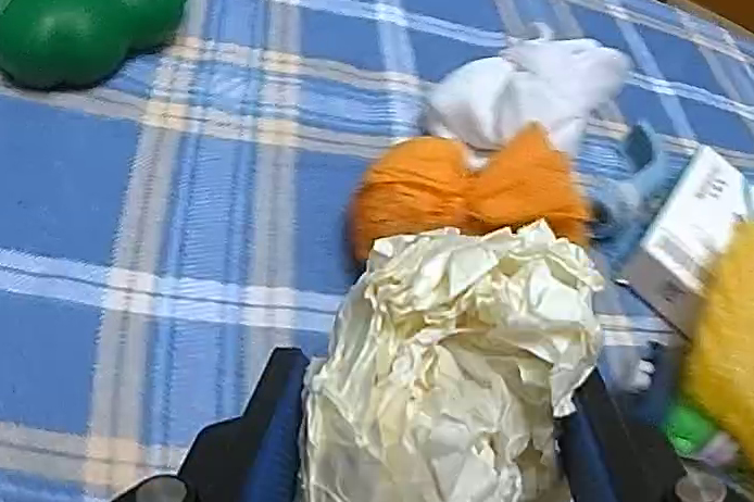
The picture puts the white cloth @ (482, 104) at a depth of 22.4 centimetres.
